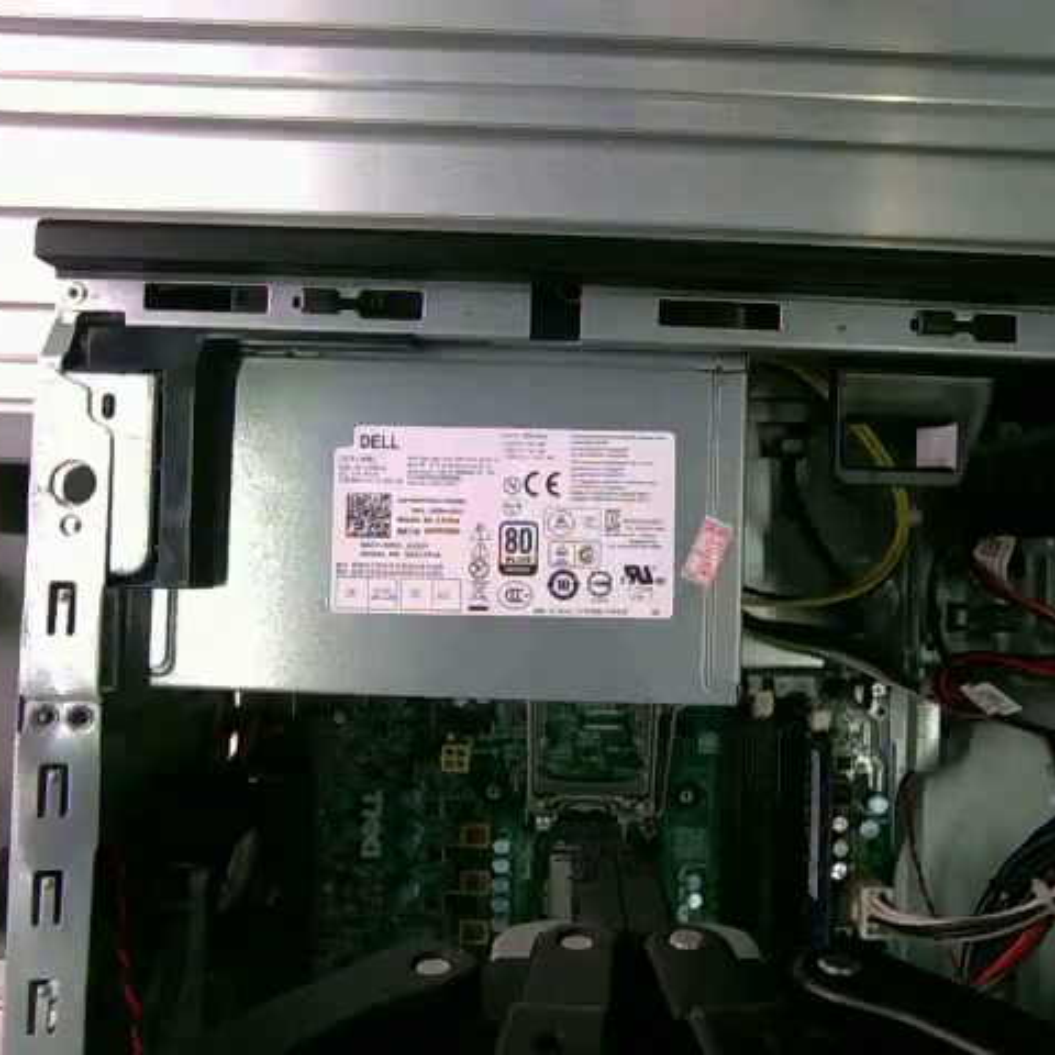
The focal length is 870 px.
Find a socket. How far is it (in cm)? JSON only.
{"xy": [587, 759], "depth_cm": 33.8}
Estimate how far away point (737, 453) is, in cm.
19.9
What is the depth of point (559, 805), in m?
0.33
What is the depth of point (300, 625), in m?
0.20
